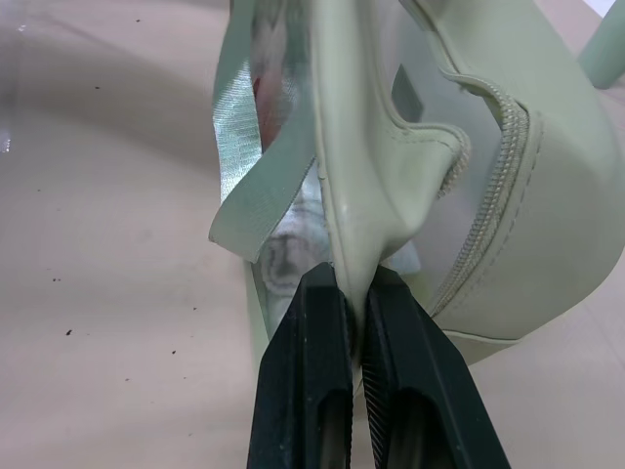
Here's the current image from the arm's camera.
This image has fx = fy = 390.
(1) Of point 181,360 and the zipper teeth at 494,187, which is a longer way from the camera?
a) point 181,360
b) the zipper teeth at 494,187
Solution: a
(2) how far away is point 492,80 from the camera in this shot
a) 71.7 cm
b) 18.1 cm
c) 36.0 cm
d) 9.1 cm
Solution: d
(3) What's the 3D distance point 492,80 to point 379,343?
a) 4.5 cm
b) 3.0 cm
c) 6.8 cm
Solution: c
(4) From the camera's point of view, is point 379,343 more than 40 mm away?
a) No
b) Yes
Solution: b
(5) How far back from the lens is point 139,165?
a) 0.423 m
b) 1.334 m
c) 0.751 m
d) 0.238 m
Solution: d
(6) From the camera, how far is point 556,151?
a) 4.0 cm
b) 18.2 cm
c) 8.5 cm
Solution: c
